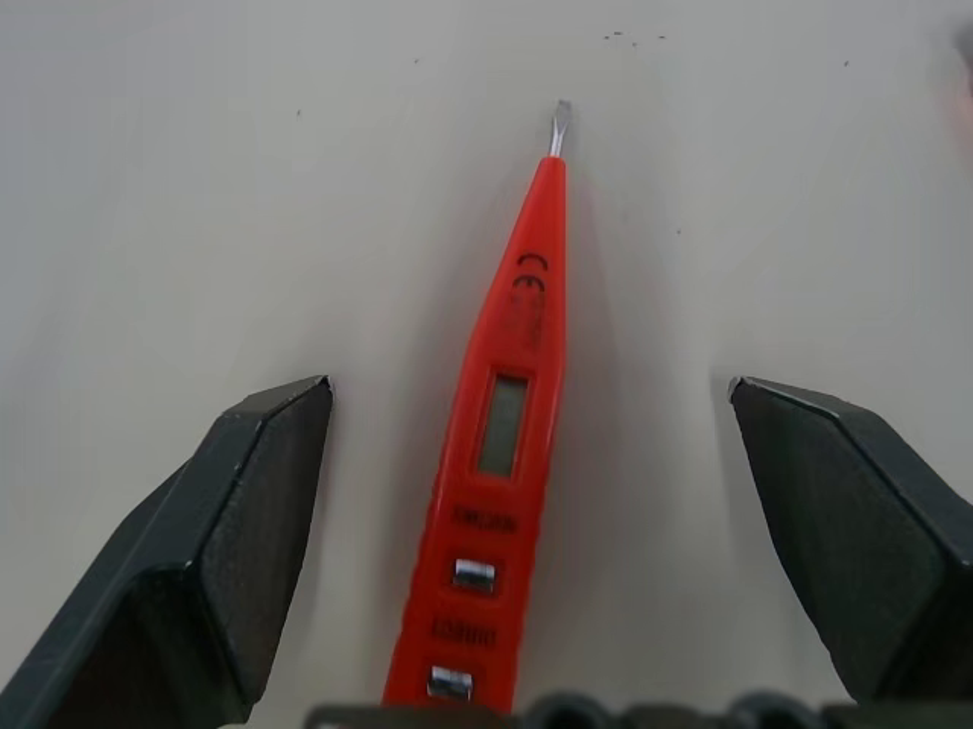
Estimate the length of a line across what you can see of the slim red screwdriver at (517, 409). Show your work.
Actual size ≈ 1.6 cm
Edges: (454, 399), (555, 416)
Size in pixels = √((555 - 454)² + (416 - 399)²) = 102 px
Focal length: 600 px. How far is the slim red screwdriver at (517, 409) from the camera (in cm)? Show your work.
Distance = focal length × actual size / size in pixels = 600 × 1.6 / 102 = 9.4 cm
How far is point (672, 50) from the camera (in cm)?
13.9
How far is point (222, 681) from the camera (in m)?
0.065
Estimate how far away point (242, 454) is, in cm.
6.8
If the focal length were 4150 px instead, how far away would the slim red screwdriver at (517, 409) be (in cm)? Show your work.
Distance = focal length × actual size / size in pixels = 4150 × 1.6 / 102 = 65.1 cm
